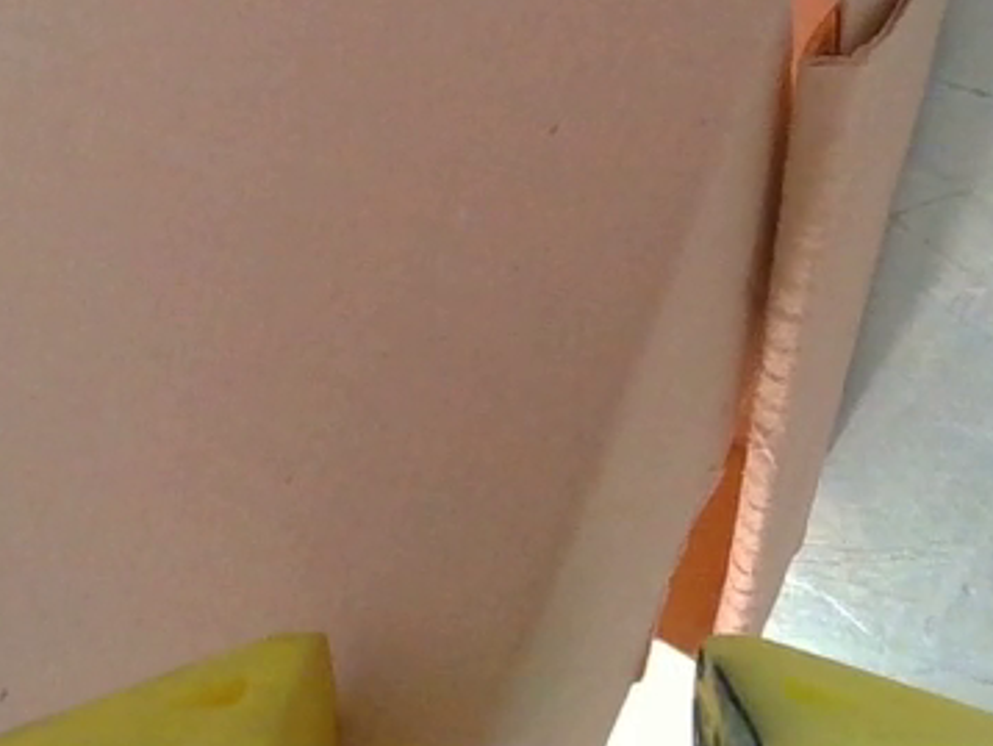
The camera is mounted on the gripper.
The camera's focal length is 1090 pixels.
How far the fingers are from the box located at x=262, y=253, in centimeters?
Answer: ~4.6 centimeters
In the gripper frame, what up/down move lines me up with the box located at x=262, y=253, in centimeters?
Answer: 2.9 centimeters up
